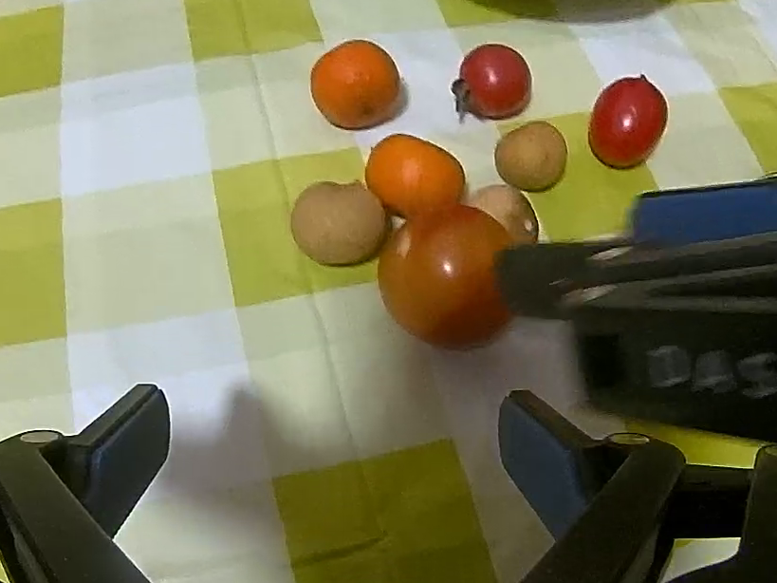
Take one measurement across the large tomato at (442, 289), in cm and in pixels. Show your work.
True size ≈ 4.2 cm
Edges: (439, 347), (449, 203)
Apparent size = √((449 − 439)² + (347 − 203)²) = 144 px
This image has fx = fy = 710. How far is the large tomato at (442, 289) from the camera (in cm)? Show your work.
Depth = focal length × true size / apparent size = 710 × 4.2 / 144 = 20.7 cm
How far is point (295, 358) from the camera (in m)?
0.219
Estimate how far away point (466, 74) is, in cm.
26.4
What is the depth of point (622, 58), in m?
0.294
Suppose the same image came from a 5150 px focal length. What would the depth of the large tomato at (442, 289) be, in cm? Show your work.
Depth = focal length × true size / apparent size = 5150 × 4.2 / 144 = 150.2 cm
